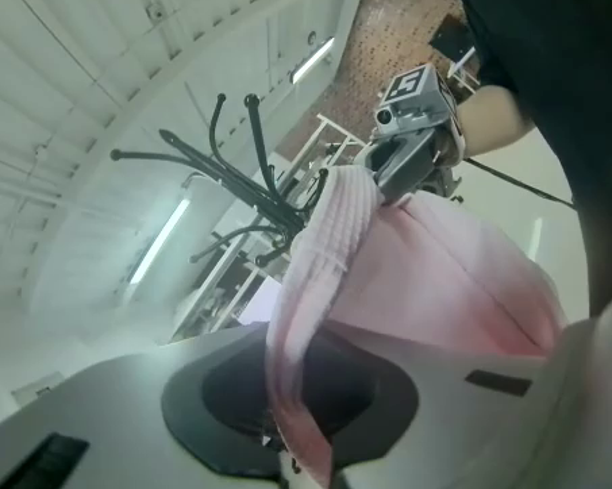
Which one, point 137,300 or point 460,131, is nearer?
point 460,131

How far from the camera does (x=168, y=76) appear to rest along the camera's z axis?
3.275ft

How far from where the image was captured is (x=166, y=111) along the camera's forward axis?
52.07 inches

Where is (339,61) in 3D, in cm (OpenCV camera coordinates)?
(79.2, -365.8, 315.6)

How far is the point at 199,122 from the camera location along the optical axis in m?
1.803

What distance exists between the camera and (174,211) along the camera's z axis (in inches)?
72.61

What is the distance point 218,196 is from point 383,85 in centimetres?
384.7

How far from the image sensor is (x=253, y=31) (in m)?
1.416

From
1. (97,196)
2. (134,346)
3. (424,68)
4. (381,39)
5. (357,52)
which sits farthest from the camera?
(357,52)

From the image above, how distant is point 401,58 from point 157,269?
5.587m

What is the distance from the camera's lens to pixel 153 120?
1.263 metres

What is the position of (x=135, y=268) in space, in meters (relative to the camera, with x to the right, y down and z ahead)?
(-1.815, 0.310, 1.770)

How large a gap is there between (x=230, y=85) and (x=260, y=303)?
8.174 feet

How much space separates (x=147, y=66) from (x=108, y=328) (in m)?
2.719

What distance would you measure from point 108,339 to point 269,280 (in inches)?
77.45

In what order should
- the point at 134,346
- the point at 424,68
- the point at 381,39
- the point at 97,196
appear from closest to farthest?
the point at 424,68 < the point at 97,196 < the point at 134,346 < the point at 381,39

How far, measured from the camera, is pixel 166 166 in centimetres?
180.3

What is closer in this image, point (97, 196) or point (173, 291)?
point (97, 196)

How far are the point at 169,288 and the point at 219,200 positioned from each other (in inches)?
76.35

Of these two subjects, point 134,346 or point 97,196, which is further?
point 134,346

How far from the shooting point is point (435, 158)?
0.178 metres

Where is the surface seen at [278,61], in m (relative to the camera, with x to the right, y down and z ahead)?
(-0.322, -2.575, 2.178)

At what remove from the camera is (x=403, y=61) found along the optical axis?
2527 mm
